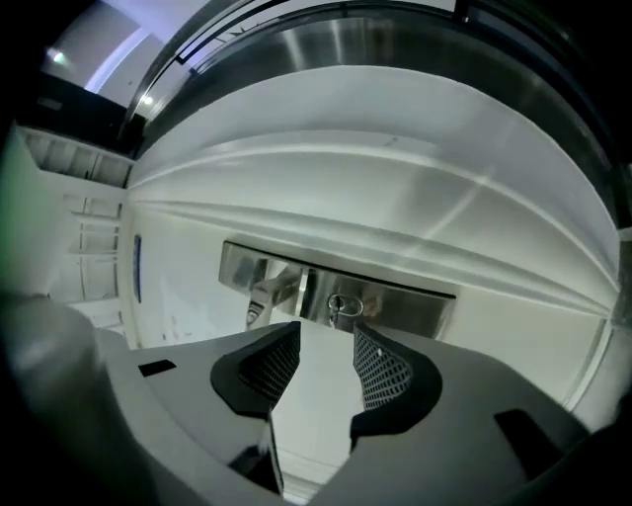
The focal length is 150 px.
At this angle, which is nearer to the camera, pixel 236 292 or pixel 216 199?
pixel 216 199

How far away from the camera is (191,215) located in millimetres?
203

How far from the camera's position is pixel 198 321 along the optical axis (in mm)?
233

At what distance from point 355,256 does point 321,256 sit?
41 millimetres

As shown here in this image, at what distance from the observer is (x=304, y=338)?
0.598ft

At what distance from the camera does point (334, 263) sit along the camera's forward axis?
0.17 m

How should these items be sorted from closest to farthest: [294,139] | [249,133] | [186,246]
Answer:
[294,139] → [249,133] → [186,246]

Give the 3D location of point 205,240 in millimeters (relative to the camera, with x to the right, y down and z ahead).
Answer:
(-196, -19, 228)

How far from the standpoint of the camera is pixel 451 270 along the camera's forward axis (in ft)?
0.40

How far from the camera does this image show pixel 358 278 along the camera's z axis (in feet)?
0.52

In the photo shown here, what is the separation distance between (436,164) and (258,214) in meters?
0.20

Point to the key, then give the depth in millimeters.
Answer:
[335,310], 165 millimeters

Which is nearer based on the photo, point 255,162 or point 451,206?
point 451,206

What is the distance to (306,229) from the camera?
154mm

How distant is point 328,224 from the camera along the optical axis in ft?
0.48

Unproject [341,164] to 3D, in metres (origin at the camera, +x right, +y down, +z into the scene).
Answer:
(0.023, -0.084, 0.131)

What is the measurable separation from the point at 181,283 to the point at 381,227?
380 millimetres

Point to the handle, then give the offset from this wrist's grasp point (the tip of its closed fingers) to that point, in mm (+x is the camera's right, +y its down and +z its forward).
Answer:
[262, 295], offset (-47, -9, 31)

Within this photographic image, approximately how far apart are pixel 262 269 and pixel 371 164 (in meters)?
0.18
